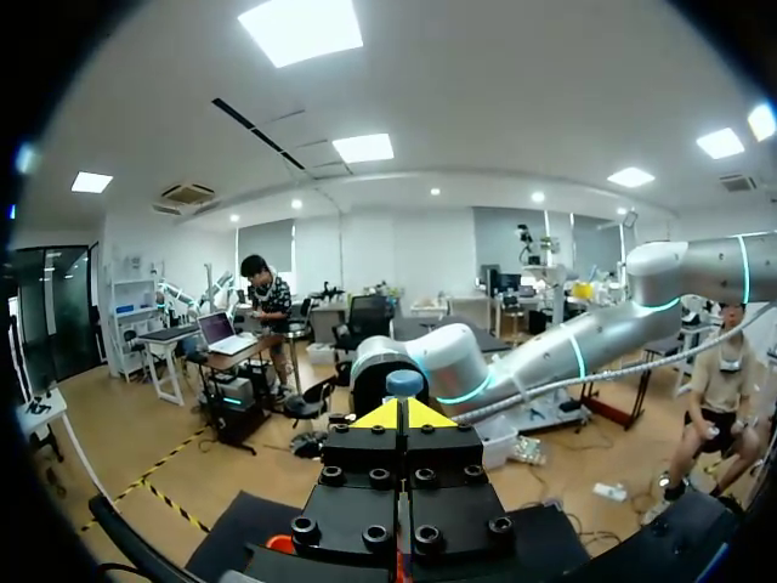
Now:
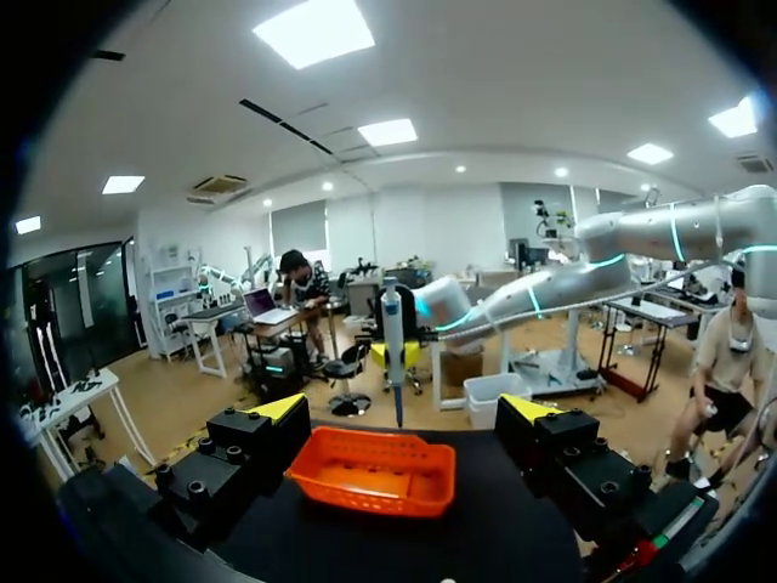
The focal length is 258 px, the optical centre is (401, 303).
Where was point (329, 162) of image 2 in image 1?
[300, 177]
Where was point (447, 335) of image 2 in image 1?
[461, 414]
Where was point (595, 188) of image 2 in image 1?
[569, 213]
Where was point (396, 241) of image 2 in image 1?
[364, 265]
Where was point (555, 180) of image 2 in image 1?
[530, 204]
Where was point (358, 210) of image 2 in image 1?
[327, 231]
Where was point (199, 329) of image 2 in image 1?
[157, 350]
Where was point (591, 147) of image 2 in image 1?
[572, 171]
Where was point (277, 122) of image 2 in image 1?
[249, 128]
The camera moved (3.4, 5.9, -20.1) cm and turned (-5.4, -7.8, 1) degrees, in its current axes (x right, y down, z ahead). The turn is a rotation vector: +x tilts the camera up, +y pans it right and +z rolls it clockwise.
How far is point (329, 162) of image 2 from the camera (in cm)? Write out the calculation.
Match in image 1: (300, 177)
Lens distortion: too large to triangulate
Estimated depth ≈ 329.6 cm
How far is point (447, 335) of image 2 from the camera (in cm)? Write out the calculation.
Match in image 1: (461, 414)
Lens distortion: too large to triangulate
Estimated depth ≈ 55.5 cm
